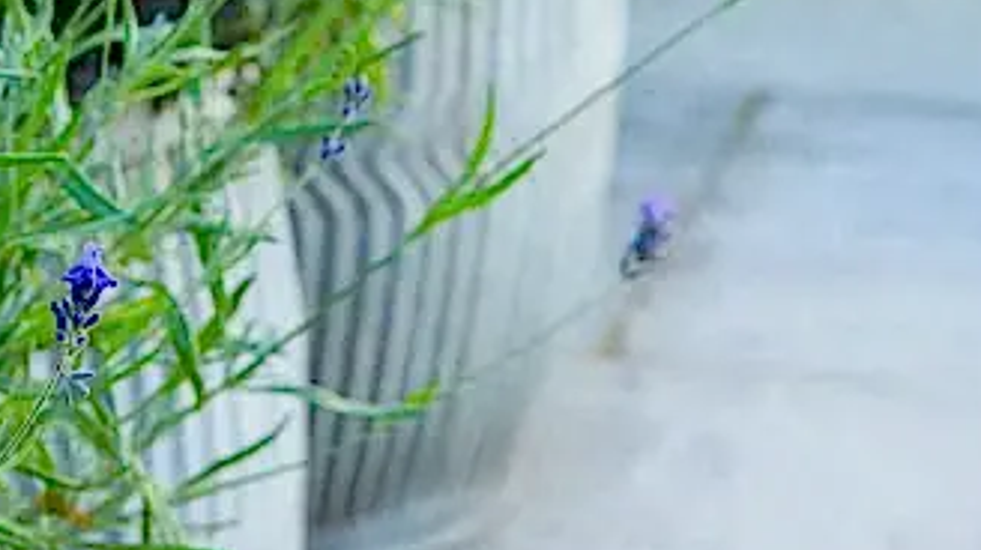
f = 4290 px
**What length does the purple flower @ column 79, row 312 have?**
0.1 feet.

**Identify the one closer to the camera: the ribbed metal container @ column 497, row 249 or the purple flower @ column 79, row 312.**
The purple flower.

